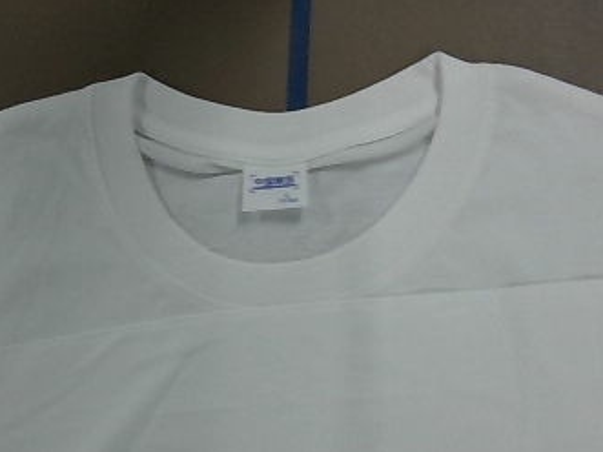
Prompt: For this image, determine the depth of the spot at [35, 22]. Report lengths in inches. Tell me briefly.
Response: About 16.9 in from the camera.

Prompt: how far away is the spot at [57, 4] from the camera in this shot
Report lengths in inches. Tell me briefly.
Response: Approximately 16.9 in.

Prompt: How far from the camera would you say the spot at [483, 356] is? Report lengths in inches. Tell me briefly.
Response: 14.9 in from the camera.

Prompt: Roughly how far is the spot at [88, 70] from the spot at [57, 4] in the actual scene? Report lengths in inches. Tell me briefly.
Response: They're about 1.7 in apart.

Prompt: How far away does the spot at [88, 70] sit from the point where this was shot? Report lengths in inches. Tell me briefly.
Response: The spot at [88, 70] sits about 16.6 in away.

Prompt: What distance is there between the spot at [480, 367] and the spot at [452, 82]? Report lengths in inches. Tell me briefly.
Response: It comes to 5.2 in.

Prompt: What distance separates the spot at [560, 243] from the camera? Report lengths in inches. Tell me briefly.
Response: Somewhere near 15.3 in.

